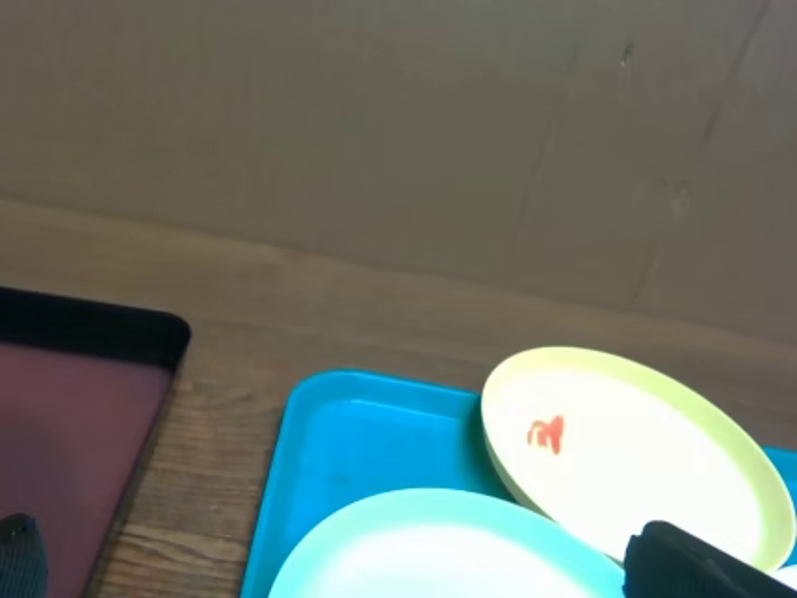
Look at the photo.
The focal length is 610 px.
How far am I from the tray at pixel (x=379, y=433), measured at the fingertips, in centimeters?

~28.6 cm

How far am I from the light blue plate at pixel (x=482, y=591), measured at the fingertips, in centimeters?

~22.4 cm

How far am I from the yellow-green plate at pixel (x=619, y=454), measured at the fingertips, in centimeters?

~35.4 cm

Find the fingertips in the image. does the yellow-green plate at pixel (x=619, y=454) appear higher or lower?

higher

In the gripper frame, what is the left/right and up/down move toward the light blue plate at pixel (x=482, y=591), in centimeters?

6.9 cm right / 16.5 cm down

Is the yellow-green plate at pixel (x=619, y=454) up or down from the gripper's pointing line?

down

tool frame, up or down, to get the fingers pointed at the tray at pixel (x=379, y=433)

down

